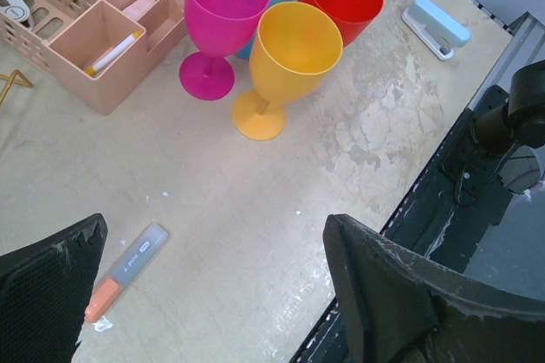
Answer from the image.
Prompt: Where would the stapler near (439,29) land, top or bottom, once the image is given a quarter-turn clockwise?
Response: bottom

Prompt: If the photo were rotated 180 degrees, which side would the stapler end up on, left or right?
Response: left

